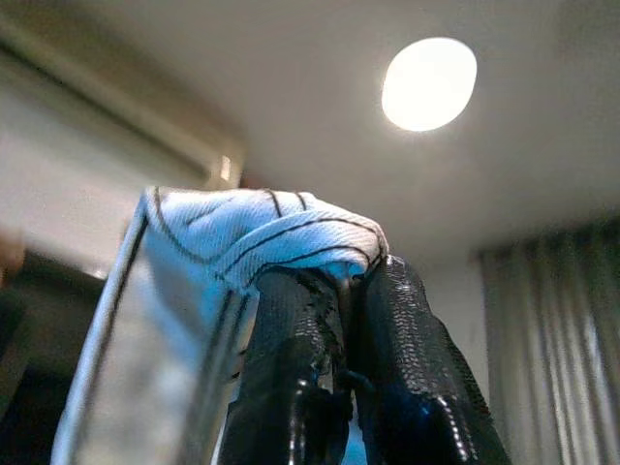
Distance of the point at (143,325) from the lens in inches? A rough figure will do. -> 4 in.
I need to know which is nearer the camera, the point at (174,247) or the point at (397,341). -> The point at (397,341).
If I'm looking through this camera, how far away is the point at (139,328) in inches? A rough figure will do. -> 4 in.
How far is the point at (161,408) from where the picture was taken in inches? A rough figure will do. -> 4 in.
Are the camera and the point at (197,300) separated by more than 7.1 in? (yes/no) -> No.
Can you tell if the point at (172,208) is more than 7 in away from the camera? (yes/no) -> No.
